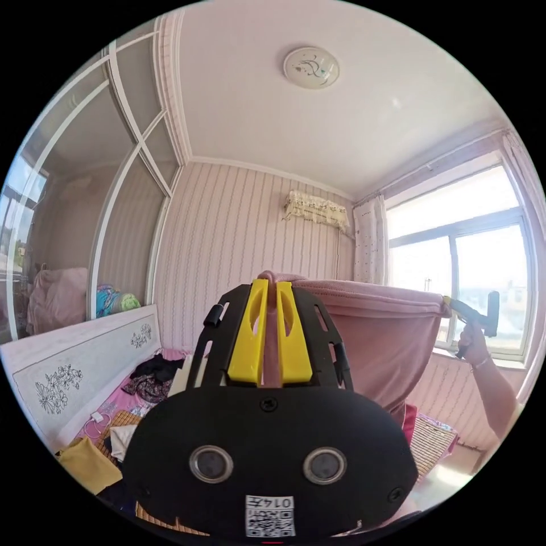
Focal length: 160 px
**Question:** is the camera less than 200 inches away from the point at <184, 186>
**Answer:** Yes.

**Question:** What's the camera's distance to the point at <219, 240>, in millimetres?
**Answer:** 1987 millimetres.

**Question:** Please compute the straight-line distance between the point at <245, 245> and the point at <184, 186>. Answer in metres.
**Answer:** 1.315 metres.

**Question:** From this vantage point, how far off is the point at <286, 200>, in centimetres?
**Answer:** 231.1 centimetres.

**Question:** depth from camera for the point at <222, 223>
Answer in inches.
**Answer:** 79.1 inches.

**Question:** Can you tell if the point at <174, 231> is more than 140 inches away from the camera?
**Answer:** No.

